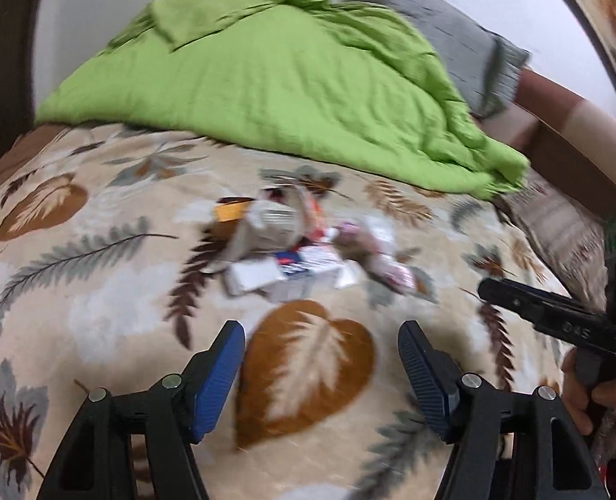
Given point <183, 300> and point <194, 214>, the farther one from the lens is point <194, 214>.
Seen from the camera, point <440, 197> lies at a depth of 24 inches.
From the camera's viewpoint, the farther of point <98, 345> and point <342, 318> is point <342, 318>.
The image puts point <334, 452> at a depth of 7 inches.
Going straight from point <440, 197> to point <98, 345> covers 27 inches.
